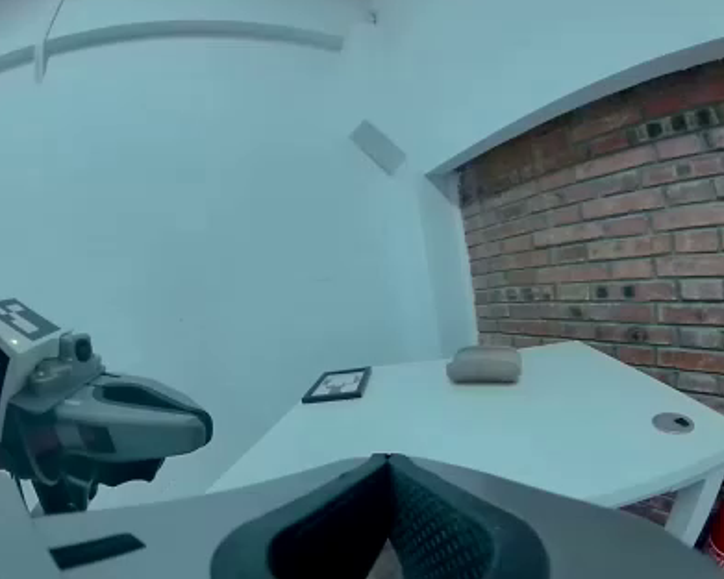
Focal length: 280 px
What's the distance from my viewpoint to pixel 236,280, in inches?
approx. 34.0 in
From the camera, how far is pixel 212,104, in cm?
approx. 84.8 cm
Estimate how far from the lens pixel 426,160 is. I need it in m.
approx. 1.005 m
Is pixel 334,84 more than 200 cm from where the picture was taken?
no
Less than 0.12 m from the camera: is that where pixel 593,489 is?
no
